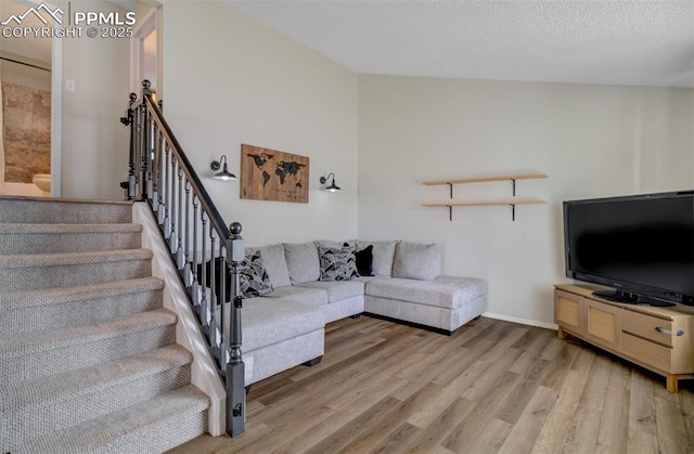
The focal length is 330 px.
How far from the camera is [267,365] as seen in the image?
7.74 feet

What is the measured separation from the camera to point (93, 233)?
2258mm

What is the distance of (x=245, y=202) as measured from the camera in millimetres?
3775

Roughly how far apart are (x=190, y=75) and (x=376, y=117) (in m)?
2.74

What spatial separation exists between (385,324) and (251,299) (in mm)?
1674

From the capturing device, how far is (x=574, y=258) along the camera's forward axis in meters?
3.38

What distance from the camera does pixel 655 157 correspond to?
3219mm

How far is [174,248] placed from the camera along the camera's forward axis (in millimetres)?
2279

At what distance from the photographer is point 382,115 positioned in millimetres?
5051

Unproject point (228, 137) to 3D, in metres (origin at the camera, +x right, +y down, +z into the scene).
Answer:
(-1.28, -0.97, 3.59)

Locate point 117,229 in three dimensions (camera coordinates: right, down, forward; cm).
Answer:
(-162, 2, 235)

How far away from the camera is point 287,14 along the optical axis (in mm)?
3551

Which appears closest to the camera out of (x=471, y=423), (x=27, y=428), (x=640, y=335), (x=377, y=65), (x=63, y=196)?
(x=27, y=428)

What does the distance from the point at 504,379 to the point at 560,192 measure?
7.36ft

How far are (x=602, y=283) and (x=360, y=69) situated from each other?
13.4 ft

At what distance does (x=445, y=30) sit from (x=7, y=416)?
3.87m

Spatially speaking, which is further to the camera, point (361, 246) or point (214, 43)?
point (361, 246)

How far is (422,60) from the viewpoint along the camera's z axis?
392cm

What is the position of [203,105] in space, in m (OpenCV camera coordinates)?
(-1.45, -1.22, 3.35)

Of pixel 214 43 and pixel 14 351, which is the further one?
pixel 214 43

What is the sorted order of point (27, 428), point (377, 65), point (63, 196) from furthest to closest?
point (377, 65) → point (63, 196) → point (27, 428)

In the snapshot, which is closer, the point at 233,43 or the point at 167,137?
the point at 167,137

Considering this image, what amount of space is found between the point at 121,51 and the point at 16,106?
5.92 ft
